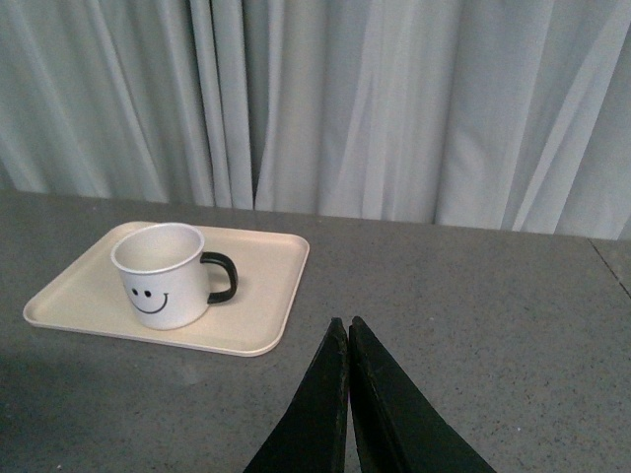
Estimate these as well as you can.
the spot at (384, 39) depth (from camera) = 479 mm
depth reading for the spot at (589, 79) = 452 mm
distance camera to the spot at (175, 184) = 707 mm
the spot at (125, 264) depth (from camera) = 422 mm
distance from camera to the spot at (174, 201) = 723 mm
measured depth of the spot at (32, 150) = 718 mm
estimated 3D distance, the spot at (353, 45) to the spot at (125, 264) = 372 mm
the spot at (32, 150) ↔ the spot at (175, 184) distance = 280 mm
